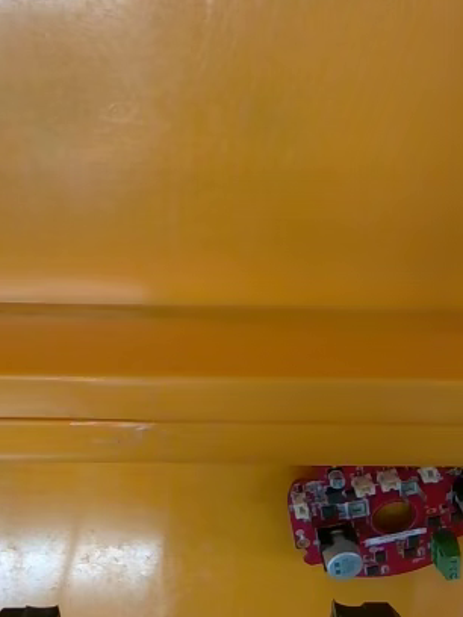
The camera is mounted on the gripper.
Input: Please report the distance between the lens and the spot at pixel (x=105, y=334). Give it in centimetres. Answer in a sentence.
Output: It's about 21.5 cm away.
Input: Please report the distance between the lens and the spot at pixel (x=208, y=197). Give it in centimetres. Answer in a sentence.
Output: It's about 23.1 cm away.
Input: Please report the distance between the lens and the spot at pixel (x=117, y=504). Give it in centimetres. Answer in a sentence.
Output: It's about 26.4 cm away.
